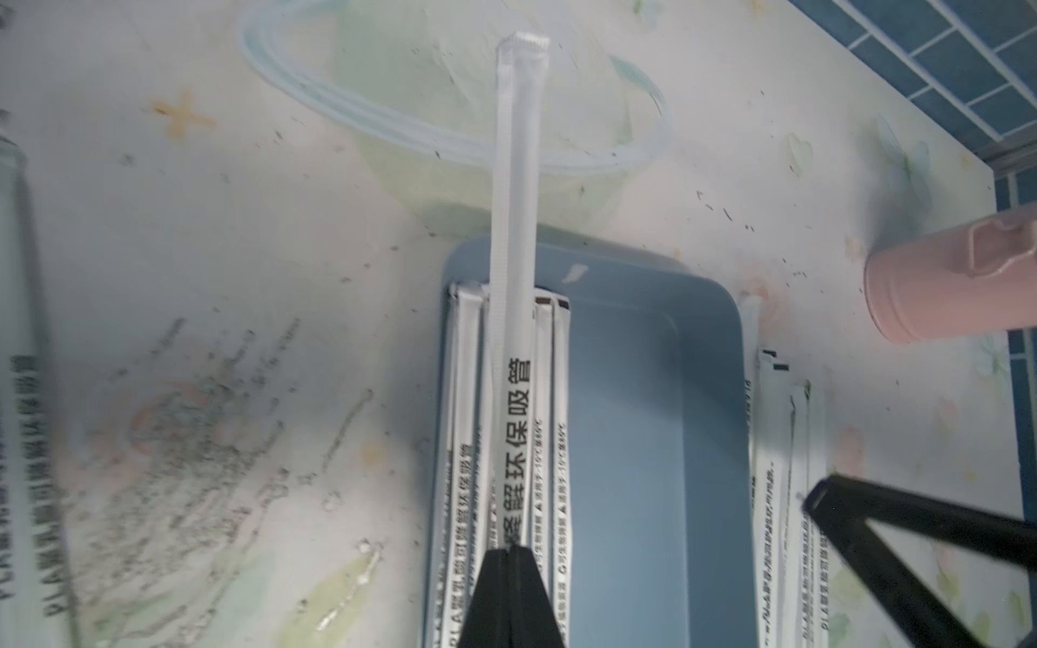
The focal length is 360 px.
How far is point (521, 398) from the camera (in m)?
0.101
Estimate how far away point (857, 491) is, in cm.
13.9
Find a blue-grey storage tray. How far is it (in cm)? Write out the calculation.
Pixel: (664, 590)
Opposite edges: (570, 450), (747, 439)
Size in pixels = sqrt((747 - 570)^2 + (450 - 439)^2) = 177 px
True size ≈ 10.4 cm
Distance from the camera = focal length * true size / size in pixels = 360 * 10.4 / 177 = 21.2 cm
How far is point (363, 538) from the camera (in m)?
0.173
